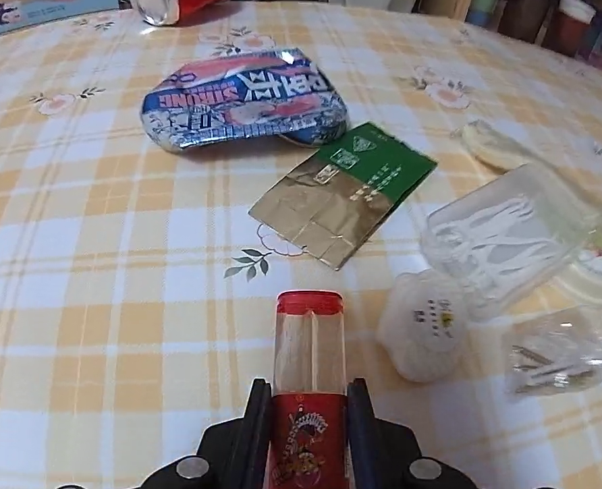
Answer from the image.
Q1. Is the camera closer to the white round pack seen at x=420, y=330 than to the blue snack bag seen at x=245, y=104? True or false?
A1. true

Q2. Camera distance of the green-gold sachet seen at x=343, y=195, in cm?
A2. 21.1 centimeters

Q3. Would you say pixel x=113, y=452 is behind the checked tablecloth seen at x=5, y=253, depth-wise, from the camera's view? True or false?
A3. false

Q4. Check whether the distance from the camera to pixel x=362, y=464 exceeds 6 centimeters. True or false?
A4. true

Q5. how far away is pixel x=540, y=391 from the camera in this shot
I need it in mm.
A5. 158 millimeters

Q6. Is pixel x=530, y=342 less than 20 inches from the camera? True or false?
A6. true

